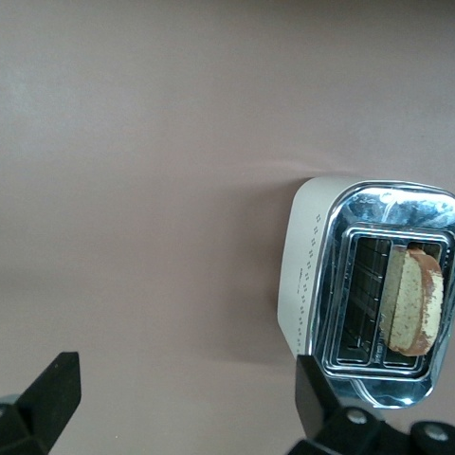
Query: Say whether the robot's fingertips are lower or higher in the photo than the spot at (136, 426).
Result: higher
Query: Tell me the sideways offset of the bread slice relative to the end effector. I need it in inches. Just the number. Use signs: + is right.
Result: +8.0
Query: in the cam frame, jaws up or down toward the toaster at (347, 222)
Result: up
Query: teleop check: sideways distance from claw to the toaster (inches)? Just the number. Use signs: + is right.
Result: +5.7
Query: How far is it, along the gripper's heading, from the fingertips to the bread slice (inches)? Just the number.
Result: 7.2
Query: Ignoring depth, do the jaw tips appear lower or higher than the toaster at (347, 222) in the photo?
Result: lower
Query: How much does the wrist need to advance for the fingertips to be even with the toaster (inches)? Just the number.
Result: 8.1
